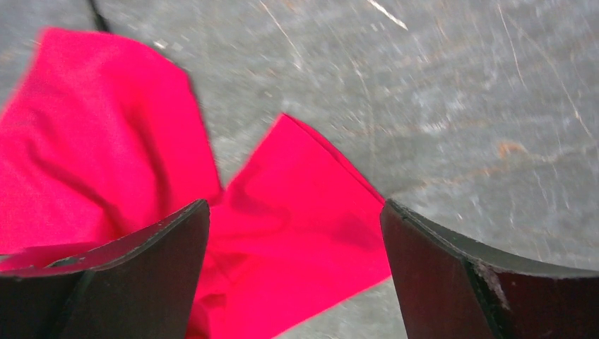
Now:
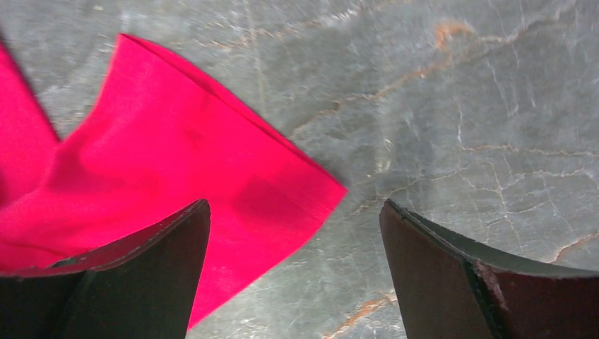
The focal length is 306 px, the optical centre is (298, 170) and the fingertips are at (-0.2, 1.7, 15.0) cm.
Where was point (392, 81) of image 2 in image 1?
[465, 174]
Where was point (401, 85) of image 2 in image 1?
[471, 178]
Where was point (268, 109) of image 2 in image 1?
[375, 178]
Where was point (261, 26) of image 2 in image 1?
[379, 124]
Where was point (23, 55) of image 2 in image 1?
[209, 115]
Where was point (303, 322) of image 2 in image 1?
out of view
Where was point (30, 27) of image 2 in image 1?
[219, 99]
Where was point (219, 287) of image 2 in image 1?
[313, 301]
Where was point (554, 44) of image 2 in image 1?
[582, 169]
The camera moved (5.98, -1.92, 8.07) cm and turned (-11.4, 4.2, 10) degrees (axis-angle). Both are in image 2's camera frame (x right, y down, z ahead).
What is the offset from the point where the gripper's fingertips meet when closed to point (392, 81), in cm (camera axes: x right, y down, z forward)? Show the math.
Same point in image 1: (465, 174)
Lens distortion: small
Without the rotation = (465, 174) rotated by (11.4, -4.2, -10) degrees = (434, 87)
Disparity in x = 434 − 392 = 42 px
Pixels from centre = 434 − 298 = 136 px
Depth = (focal length × move right − pixels from centre × move ahead) ÷ disparity = (306 × 5.98 − 136 × 8.07) ÷ 42 = (1829.88 − 1097.52) ÷ 42 = 732.36 ÷ 42 = 17.4 cm
Right of the camera = (x − centre x) × depth ÷ focal length = (392 − 298) × 17.4 ÷ 306 = 5.3 cm
Down from the camera = (y − centre y) × depth ÷ focal length = (81 − 170) × 17.4 ÷ 306 = -5.1 cm
Offset = (right, down, depth) − fingertips = (5.3, -5.1, 17.4) − (-0.2, 1.7, 15.0) = (5.5, -6.8, 2.4) cm
Would closing now pinch that exact spot? no
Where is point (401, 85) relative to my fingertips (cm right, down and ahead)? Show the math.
Same point in image 1: (471, 178)
Lens distortion: small
Without the rotation = (471, 178) rotated by (11.4, -4.2, -10) degrees = (440, 90)
Disparity in x = 440 − 401 = 39 px
Pixels from centre = 440 − 298 = 142 px
Depth = (focal length × move right − pixels from centre × move ahead) ÷ disparity = (306 × 5.98 − 142 × 8.07) ÷ 39 = (1829.88 − 1145.94) ÷ 39 = 683.94 ÷ 39 = 17.5 cm
Right of the camera = (x − centre x) × depth ÷ focal length = (401 − 298) × 17.5 ÷ 306 = 5.9 cm
Down from the camera = (y − centre y) × depth ÷ focal length = (85 − 170) × 17.5 ÷ 306 = -4.9 cm
Offset = (right, down, depth) − fingertips = (5.9, -4.9, 17.5) − (-0.2, 1.7, 15.0) = (6.1, -6.6, 2.5) cm
Would closing now pinch that exact spot? no
